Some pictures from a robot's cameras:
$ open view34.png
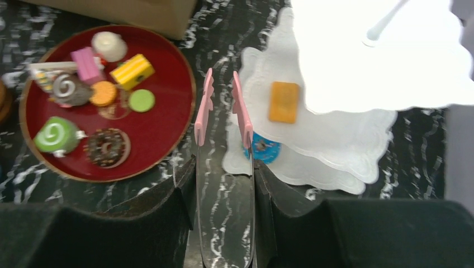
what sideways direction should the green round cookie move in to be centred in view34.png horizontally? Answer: Right.
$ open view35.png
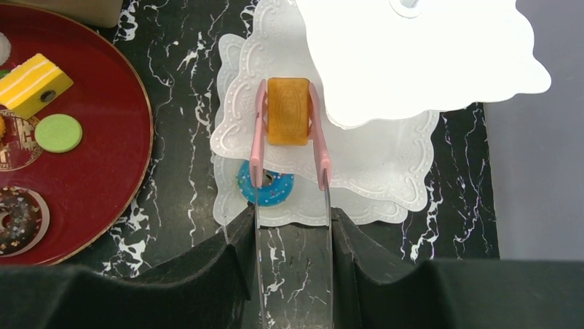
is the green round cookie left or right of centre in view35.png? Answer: Left.
